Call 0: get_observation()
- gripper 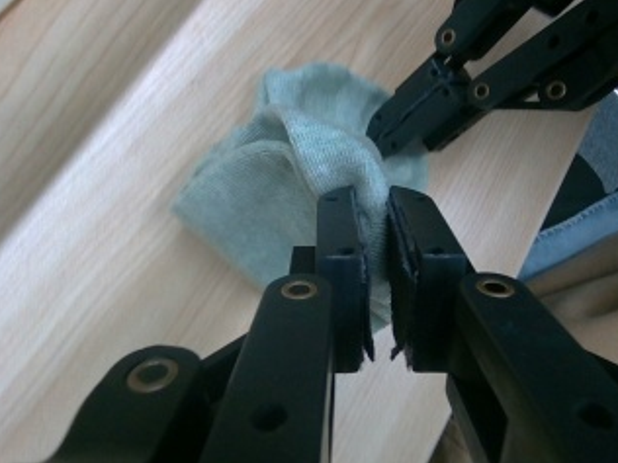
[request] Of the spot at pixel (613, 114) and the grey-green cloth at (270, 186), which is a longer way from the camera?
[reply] spot at pixel (613, 114)
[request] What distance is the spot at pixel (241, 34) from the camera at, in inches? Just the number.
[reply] 6.6
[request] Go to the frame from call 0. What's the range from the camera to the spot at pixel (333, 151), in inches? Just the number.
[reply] 4.1
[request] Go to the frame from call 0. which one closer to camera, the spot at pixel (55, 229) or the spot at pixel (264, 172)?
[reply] spot at pixel (264, 172)
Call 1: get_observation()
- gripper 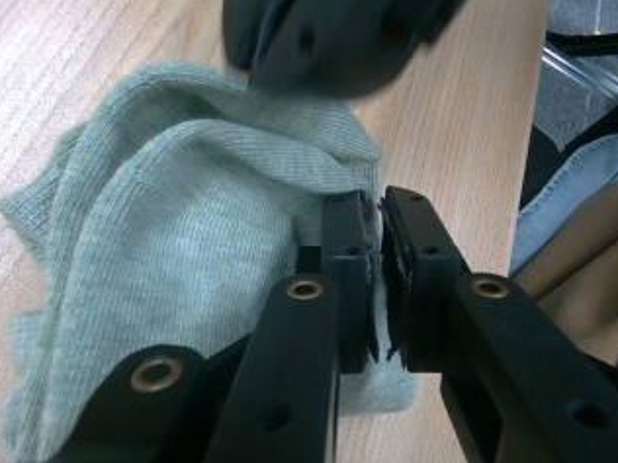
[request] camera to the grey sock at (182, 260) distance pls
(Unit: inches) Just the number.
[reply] 3.8
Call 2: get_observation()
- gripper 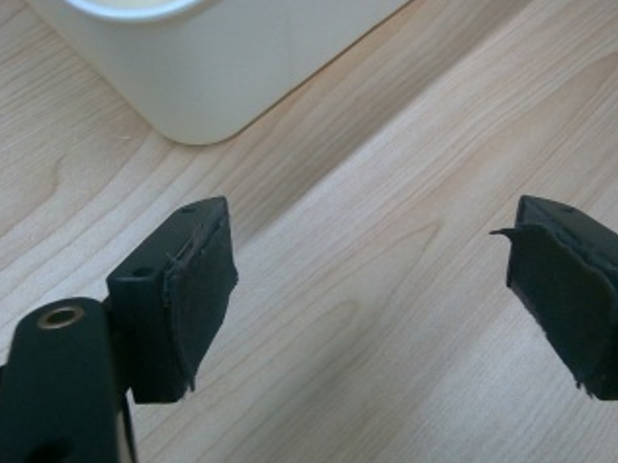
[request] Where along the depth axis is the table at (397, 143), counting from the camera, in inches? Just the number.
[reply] 7.5
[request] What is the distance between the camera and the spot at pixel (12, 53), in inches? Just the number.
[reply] 8.4
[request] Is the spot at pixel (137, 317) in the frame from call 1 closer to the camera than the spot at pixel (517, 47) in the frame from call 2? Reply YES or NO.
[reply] YES
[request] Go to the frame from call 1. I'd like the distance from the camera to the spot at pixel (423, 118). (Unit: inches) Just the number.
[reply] 5.4
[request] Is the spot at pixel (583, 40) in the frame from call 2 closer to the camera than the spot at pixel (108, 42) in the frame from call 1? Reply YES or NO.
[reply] NO
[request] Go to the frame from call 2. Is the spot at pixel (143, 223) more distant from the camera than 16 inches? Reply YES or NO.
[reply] NO
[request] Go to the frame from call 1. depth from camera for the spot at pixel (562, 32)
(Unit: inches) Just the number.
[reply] 40.9
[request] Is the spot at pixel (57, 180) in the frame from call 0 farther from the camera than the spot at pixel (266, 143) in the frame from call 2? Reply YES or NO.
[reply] NO
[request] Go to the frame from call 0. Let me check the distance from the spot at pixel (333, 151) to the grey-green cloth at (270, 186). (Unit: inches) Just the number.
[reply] 1.1
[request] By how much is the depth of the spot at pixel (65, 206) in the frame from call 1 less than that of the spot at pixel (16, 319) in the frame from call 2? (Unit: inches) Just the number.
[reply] 3.1
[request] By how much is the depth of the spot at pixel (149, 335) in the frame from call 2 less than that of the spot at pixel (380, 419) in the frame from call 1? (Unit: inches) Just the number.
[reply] 1.5
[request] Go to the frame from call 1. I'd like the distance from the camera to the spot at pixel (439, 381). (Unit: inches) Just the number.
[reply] 4.8
